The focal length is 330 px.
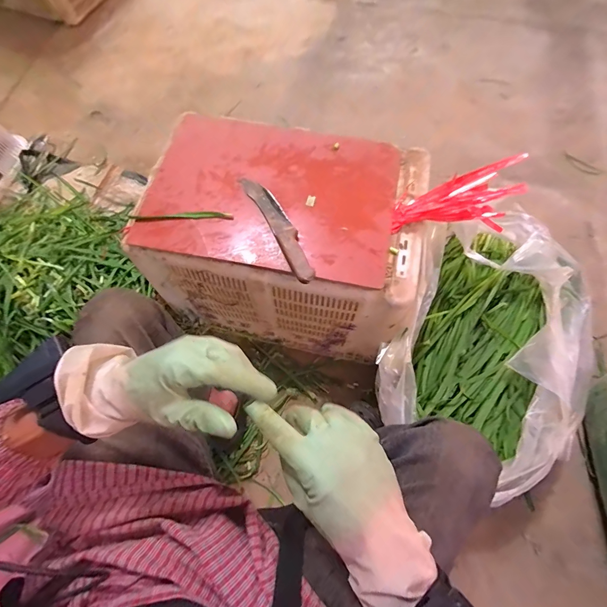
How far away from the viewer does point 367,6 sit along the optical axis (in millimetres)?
1533

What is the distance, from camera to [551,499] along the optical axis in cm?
79.3

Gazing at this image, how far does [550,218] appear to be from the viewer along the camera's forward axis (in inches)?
43.77

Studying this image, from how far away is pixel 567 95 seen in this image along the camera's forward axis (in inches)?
51.30

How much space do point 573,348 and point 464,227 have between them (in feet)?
1.05

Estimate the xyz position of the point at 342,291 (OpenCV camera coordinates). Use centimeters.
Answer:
(7.3, -2.3, 62.3)

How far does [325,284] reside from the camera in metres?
0.62

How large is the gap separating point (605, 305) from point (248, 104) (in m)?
1.39

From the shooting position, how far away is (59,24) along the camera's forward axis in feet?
5.17

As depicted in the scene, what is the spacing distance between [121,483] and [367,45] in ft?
5.68

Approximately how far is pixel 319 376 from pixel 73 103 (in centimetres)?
158.4

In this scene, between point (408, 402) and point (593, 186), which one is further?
point (593, 186)

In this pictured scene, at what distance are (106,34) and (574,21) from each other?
81.37 inches

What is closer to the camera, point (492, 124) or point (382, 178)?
point (382, 178)

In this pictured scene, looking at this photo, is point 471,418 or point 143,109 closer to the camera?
point 471,418

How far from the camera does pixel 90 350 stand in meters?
0.31

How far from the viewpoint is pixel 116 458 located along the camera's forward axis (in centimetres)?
45.1

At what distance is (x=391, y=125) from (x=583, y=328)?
2.984 feet

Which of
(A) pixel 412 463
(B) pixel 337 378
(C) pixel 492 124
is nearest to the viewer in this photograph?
(A) pixel 412 463

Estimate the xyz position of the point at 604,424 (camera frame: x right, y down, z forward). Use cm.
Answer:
(71.3, 28.8, 79.0)

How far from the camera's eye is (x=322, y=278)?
61.8 cm

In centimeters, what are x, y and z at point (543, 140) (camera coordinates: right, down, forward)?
(88.8, -60.3, 123.3)

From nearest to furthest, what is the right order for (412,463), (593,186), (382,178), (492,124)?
(412,463) → (382,178) → (593,186) → (492,124)
